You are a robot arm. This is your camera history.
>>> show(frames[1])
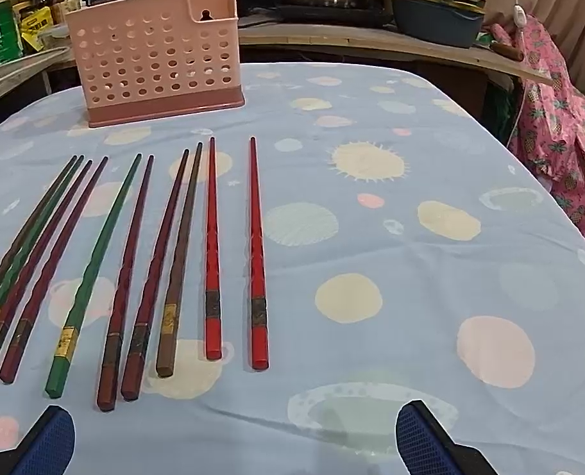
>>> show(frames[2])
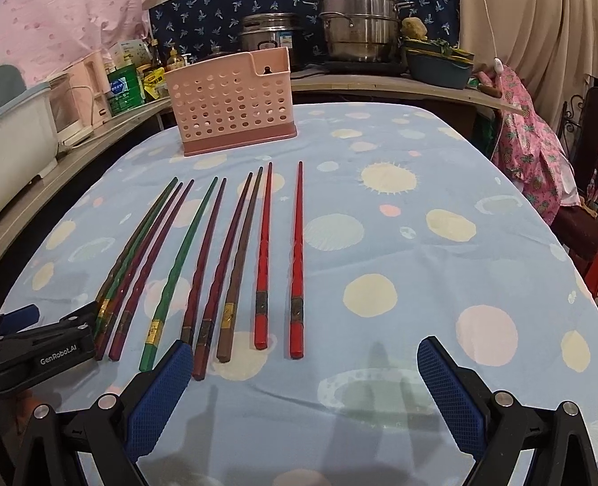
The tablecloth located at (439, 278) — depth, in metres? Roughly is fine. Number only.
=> 0.17
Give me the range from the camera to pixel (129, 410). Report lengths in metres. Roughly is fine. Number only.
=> 0.06
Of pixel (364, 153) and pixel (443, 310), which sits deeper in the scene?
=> pixel (364, 153)
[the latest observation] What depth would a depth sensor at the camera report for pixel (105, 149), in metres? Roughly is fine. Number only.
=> 0.44
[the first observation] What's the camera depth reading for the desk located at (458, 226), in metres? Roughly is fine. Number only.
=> 0.26
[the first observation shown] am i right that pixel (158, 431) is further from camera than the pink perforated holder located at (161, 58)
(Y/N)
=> N.
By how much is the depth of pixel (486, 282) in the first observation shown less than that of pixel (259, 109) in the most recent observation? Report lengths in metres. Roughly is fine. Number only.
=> 0.16
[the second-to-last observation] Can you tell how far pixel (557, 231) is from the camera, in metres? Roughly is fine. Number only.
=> 0.27
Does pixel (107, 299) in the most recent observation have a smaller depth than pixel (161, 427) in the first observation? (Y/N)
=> N.
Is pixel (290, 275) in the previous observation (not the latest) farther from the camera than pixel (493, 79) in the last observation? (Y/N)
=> N.
